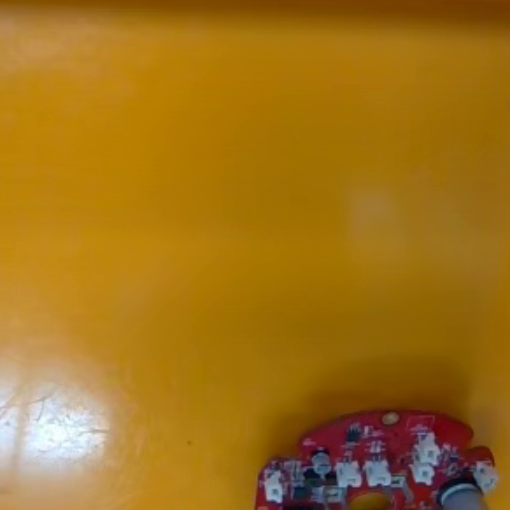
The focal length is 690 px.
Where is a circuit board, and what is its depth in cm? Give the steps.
Location: (370, 465)
Opposite edges: (258, 478), (494, 468)
Size in pixels = √((494 - 258)² + (478 - 468)²) = 236 px
Physical size ≈ 9.1 cm
Depth = focal length × physical size / size in pixels = 690 × 9.1 / 236 = 26.6 cm
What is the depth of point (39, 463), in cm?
26.4
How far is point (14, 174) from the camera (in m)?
0.222
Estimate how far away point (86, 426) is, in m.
0.259
